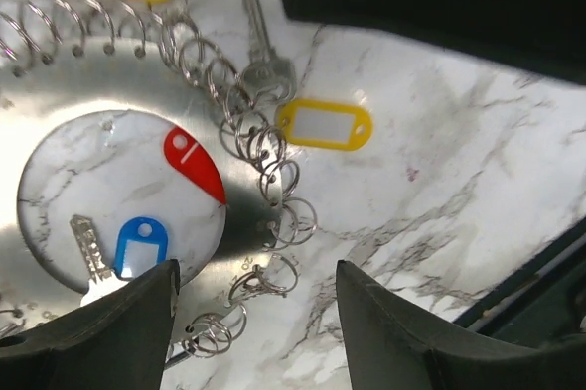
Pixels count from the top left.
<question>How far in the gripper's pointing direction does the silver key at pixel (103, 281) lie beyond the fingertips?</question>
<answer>Approximately 1.2cm</answer>
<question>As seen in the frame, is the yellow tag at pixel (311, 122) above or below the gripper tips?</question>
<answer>Above</answer>
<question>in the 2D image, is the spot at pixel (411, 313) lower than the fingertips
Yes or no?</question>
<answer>Yes</answer>
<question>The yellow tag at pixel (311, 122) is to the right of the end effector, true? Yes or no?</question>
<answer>Yes</answer>
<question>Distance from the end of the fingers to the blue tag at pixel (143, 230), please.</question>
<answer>Approximately 6.2cm</answer>
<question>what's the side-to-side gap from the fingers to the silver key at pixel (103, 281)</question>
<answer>Left: 7.2cm</answer>
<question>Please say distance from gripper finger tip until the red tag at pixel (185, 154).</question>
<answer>Approximately 6.4cm</answer>
